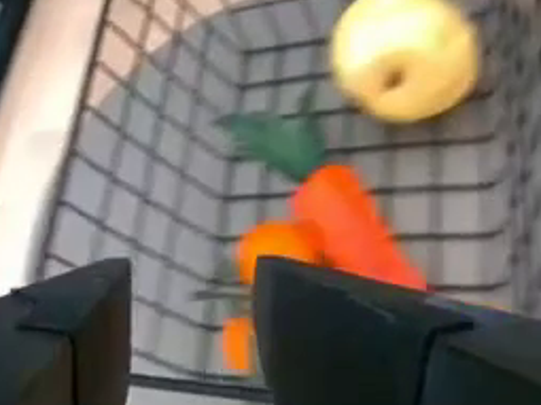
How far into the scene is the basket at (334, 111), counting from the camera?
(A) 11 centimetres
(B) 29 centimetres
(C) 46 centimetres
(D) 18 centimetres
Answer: C
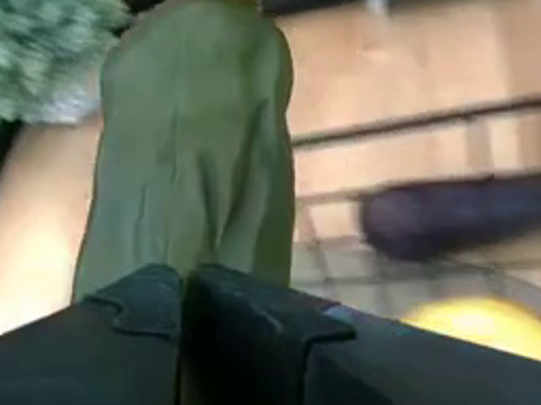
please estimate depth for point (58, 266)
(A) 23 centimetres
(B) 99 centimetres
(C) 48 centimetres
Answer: C
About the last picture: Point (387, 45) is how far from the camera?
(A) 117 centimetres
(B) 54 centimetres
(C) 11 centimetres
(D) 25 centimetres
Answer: B
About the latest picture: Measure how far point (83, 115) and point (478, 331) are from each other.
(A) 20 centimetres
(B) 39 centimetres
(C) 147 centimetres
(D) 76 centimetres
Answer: B
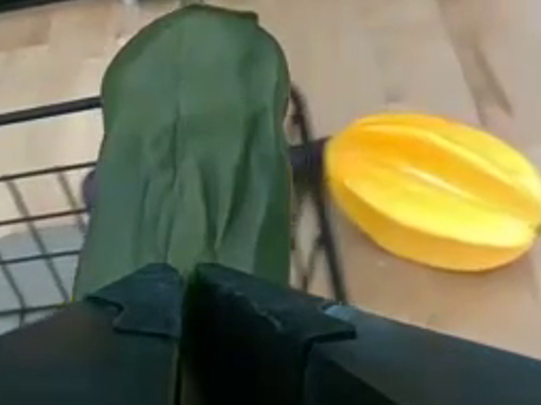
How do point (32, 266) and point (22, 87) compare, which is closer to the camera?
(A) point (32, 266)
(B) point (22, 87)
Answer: A
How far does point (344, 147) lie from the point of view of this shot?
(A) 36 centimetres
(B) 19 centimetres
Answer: A
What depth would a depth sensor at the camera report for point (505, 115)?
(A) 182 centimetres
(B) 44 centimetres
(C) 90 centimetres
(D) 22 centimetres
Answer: B
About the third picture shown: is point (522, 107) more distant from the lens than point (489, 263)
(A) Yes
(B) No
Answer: A
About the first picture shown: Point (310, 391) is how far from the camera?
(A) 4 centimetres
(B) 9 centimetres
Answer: B
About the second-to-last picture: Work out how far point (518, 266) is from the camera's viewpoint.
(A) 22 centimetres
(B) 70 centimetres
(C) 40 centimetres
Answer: C
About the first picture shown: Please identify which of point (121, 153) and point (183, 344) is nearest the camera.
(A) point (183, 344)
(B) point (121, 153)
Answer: A
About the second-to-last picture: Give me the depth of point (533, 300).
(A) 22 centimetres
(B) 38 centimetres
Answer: B
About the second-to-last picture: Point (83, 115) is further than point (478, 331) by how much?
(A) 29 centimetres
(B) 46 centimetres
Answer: A
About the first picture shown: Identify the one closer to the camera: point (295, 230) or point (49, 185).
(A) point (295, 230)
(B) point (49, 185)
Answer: A
